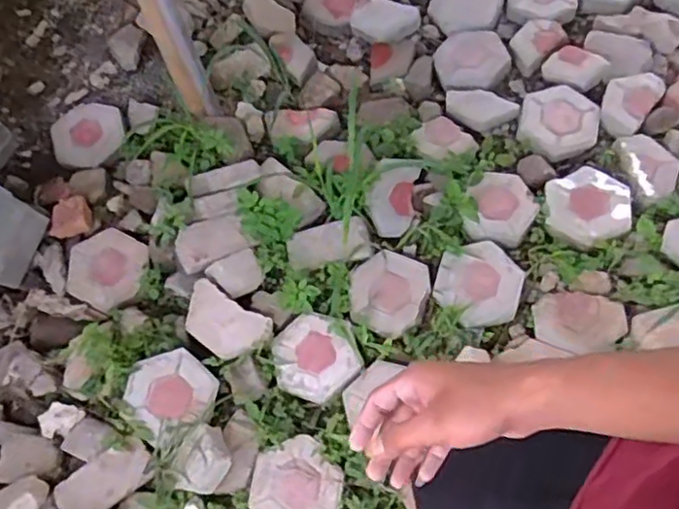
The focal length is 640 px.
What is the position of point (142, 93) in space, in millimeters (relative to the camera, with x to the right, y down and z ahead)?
(-561, -457, 1825)

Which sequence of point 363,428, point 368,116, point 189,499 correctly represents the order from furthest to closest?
1. point 368,116
2. point 189,499
3. point 363,428

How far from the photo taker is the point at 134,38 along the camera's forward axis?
6.165 ft

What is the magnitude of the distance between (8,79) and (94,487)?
4.107ft

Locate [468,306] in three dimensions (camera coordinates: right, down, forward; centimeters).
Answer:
(30.9, 12.4, 154.7)

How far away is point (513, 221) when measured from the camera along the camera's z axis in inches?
63.57

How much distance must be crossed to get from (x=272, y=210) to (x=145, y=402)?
21.02 inches

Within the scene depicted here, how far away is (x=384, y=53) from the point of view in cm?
186.6

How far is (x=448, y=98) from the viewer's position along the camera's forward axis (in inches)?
71.27

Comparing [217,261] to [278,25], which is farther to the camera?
[278,25]

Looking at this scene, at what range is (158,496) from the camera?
1365 mm

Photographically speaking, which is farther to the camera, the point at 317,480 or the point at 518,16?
the point at 518,16

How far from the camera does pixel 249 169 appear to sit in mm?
1654

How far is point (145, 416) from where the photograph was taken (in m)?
1.432

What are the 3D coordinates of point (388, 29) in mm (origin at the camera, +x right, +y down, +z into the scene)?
(142, -660, 1894)

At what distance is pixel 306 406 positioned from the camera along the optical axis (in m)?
1.469

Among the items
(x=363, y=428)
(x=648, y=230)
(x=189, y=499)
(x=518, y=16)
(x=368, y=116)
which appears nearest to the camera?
(x=363, y=428)

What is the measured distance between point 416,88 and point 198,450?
1127 millimetres

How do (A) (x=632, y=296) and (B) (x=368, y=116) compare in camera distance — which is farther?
(B) (x=368, y=116)

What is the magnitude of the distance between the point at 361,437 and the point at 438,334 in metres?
1.007

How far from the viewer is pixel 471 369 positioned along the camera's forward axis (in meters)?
0.463

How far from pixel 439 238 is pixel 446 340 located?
0.265m

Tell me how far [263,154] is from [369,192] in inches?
12.99
